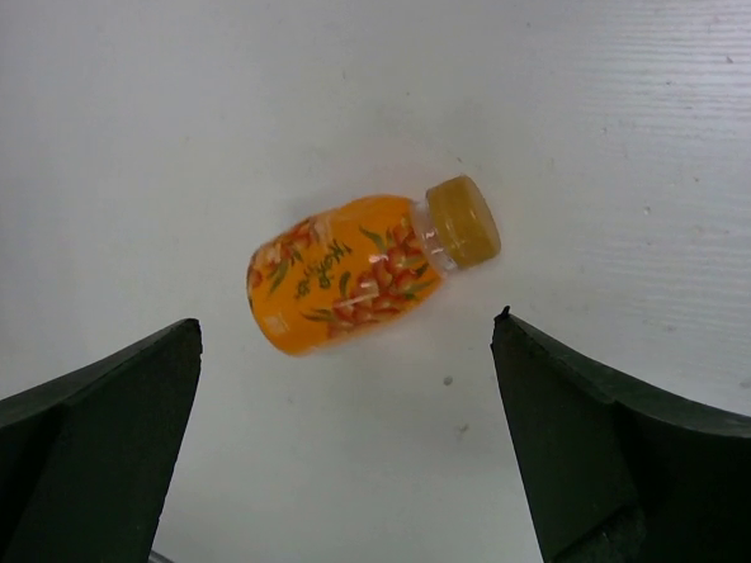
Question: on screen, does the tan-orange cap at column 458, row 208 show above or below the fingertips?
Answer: above

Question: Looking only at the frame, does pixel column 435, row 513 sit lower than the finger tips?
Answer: yes

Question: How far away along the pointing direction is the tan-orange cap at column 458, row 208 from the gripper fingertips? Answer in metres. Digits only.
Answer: 0.071

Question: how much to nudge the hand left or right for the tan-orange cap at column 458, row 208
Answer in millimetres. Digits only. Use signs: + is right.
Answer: 45

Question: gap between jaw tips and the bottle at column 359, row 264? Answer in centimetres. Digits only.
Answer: 6.9

